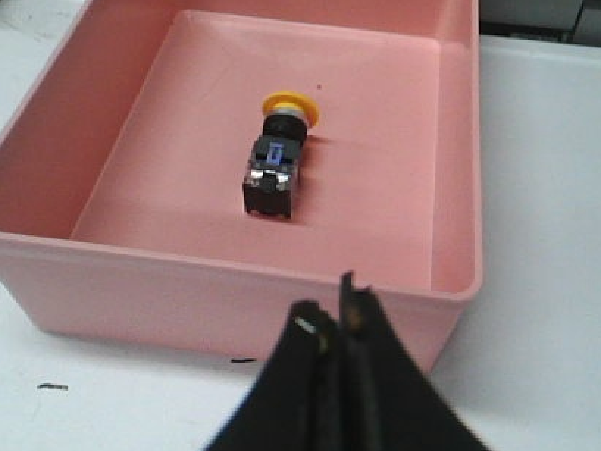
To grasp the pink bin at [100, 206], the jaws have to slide left.
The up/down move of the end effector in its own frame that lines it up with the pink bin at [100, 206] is 118 mm down.
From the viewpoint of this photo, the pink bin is 454 mm away.
